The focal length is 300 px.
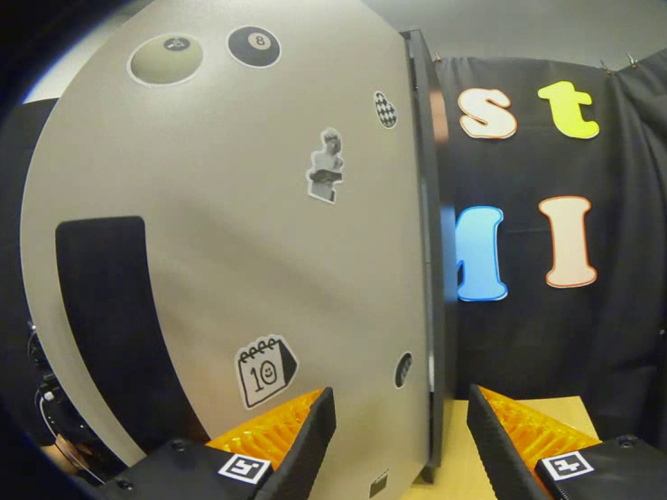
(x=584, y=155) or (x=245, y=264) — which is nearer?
(x=245, y=264)

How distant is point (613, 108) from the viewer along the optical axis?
1.647 ft

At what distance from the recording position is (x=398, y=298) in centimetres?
28.0

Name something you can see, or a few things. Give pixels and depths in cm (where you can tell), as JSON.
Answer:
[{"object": "cabinet door", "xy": [325, 273], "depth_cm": 20.8}, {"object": "tall dark handle", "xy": [108, 320]}]

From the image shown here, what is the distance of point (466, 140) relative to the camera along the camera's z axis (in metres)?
0.757

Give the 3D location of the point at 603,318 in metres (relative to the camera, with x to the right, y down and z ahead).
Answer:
(0.788, 0.219, 0.555)

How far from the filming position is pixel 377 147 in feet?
0.842

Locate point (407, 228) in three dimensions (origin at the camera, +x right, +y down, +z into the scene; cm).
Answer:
(7.7, -2.6, 29.6)

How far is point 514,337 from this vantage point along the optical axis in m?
0.699

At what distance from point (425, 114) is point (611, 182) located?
29.48 inches

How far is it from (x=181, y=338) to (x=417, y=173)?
0.962 ft

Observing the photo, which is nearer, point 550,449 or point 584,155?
point 550,449

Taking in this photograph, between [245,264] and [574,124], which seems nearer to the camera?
[245,264]

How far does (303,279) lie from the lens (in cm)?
19.3

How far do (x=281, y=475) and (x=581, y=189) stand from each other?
0.955m

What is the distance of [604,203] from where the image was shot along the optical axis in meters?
0.561

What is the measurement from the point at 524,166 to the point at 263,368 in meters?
0.871

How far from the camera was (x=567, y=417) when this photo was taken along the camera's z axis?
1.440ft
